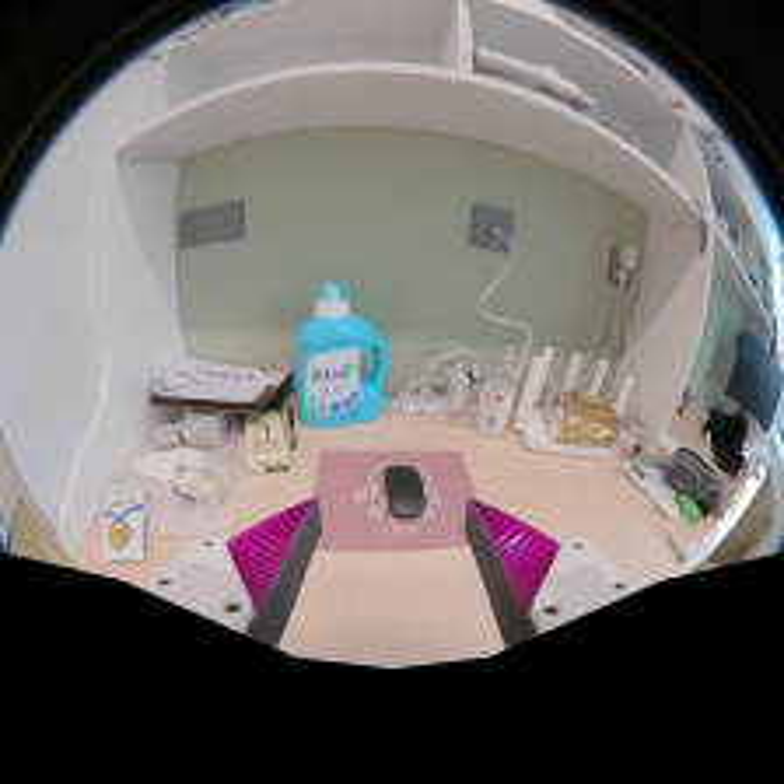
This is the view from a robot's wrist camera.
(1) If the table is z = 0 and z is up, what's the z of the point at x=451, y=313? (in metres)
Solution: 0.211
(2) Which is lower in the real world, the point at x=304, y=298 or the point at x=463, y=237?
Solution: point at x=304, y=298
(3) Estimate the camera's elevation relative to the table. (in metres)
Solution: 0.375
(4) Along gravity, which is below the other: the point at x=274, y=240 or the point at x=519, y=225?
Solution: point at x=274, y=240
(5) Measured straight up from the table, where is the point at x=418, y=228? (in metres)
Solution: 0.385
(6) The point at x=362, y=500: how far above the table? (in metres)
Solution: 0.000
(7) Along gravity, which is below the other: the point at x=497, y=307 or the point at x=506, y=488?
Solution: point at x=506, y=488
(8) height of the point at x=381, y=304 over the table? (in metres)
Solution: 0.219
